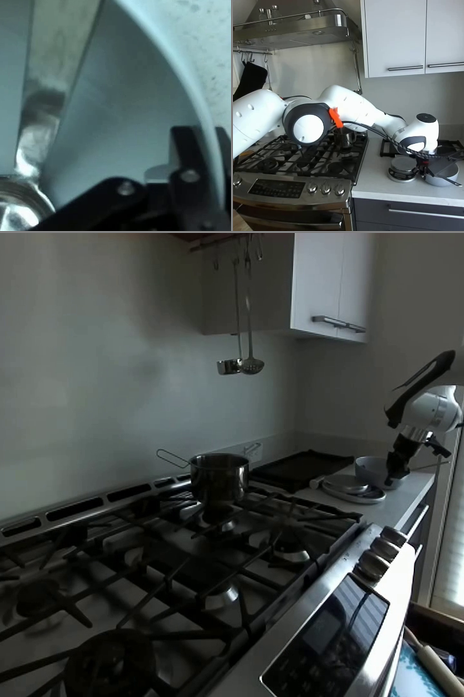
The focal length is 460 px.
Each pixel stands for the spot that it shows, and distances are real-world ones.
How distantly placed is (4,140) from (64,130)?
0.096 feet

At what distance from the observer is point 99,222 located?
4.16 inches

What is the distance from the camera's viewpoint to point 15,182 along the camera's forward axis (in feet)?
0.71

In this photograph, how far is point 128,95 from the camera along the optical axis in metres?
0.19

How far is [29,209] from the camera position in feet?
0.70

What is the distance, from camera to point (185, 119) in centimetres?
17.6

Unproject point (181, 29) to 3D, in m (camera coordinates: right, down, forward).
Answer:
(0.025, -0.033, 0.175)

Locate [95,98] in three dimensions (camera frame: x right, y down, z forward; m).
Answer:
(-0.008, -0.007, 0.194)

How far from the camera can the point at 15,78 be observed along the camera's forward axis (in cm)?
19.4

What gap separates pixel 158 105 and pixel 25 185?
0.08 m

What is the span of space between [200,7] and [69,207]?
0.312 feet

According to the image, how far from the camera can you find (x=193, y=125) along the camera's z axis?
174 mm

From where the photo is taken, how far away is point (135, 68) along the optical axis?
0.18 m

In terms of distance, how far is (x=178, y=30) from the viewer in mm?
175

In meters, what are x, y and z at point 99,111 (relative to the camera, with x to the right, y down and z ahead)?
(-0.007, -0.002, 0.196)
